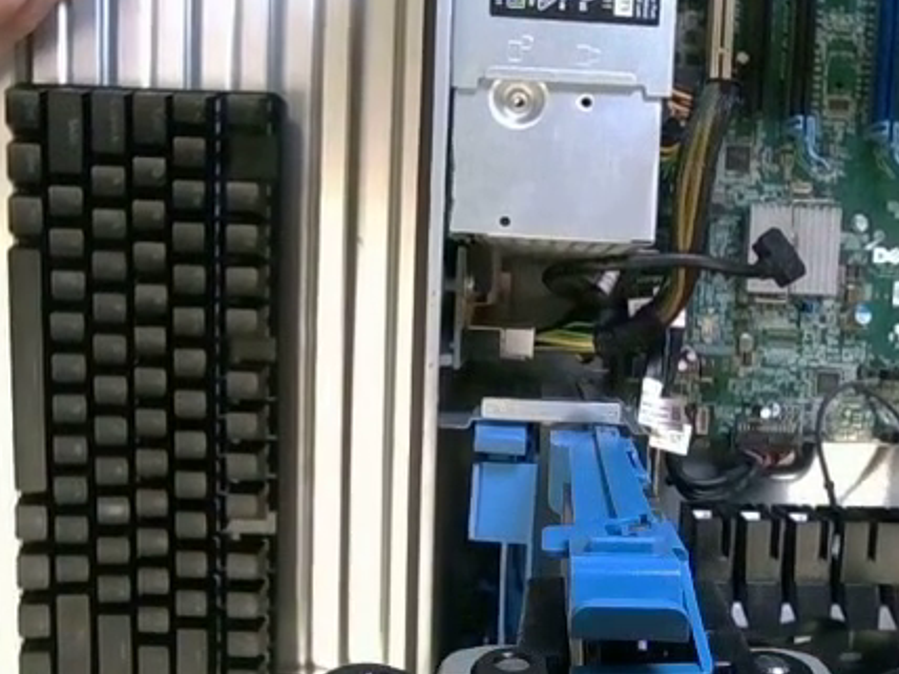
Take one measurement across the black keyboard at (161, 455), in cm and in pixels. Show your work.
Actual size ≈ 12.0 cm
Edges: (15, 455), (276, 455)
Size in pixels = 276 - 15 = 261 px
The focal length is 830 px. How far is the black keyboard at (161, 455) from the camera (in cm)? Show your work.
Depth = focal length × actual size / size in pixels = 830 × 12.0 / 261 = 38.2 cm
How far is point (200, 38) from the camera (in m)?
0.401
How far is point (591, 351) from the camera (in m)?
0.333
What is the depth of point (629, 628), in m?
0.118
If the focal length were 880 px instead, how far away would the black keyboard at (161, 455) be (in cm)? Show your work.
Depth = focal length × actual size / size in pixels = 880 × 12.0 / 261 = 40.5 cm
